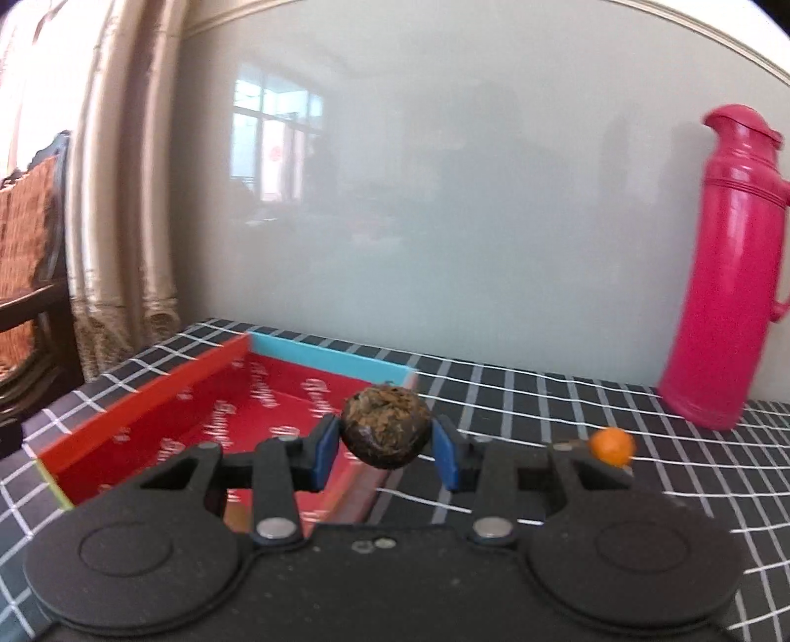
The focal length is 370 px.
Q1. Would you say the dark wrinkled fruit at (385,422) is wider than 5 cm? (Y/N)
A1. N

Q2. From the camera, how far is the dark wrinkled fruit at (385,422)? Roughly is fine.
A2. 11 cm.

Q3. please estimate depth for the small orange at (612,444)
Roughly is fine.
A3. It's about 24 cm away.

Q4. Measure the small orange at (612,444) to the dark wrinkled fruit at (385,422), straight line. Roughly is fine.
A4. I'd say 22 cm.

